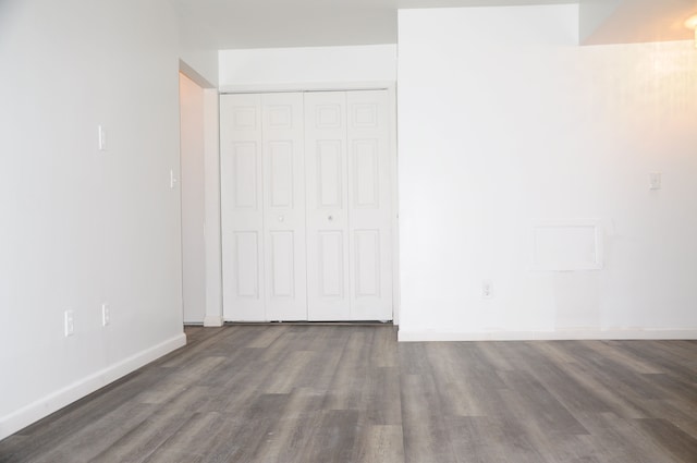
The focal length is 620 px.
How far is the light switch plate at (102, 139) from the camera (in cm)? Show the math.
Edge pixels: (101, 125), (101, 150)
Real size ≈ 13.9 cm
Size in the image = 150 - 125 = 25 px
Depth = focal length × real size / size in the image = 620 × 13.9 / 25 = 344.7 cm
